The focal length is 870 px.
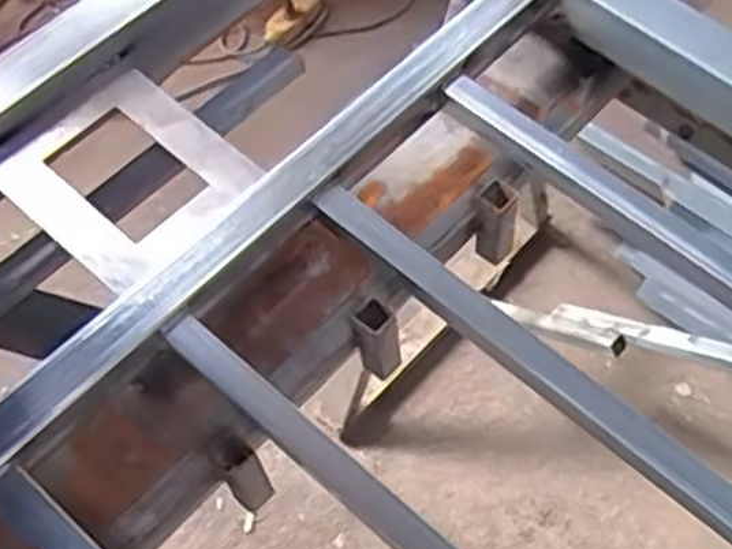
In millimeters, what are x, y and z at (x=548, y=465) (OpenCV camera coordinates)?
(287, 299, 1331)

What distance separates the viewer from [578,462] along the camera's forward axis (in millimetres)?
1329

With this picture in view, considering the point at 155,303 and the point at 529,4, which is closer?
the point at 155,303

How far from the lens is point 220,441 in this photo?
20.64 inches

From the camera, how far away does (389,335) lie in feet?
1.79

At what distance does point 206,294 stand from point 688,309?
110.0cm

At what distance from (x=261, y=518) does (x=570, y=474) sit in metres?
0.48

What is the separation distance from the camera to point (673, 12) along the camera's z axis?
0.59 m

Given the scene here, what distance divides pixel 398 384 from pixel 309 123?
0.67m

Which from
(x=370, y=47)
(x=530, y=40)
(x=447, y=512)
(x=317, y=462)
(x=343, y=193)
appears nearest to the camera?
(x=317, y=462)

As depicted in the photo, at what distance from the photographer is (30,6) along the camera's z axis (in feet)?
6.21

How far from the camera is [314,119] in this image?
1.84m

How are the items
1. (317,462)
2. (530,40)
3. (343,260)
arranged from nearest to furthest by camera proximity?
(317,462) < (343,260) < (530,40)

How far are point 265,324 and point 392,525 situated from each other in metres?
0.18

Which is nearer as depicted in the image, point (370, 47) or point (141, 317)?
point (141, 317)

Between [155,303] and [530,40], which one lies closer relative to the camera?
[155,303]

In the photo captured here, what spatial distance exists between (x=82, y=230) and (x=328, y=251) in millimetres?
157

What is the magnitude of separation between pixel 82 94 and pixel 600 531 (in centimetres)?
100.9

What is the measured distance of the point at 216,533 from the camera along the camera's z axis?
127.8cm

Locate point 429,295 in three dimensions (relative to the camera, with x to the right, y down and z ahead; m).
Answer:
(0.037, 0.013, 0.506)

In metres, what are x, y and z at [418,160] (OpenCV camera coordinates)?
(0.038, -0.079, 0.620)

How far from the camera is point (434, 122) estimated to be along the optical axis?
2.116 ft

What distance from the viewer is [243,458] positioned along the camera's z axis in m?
0.52
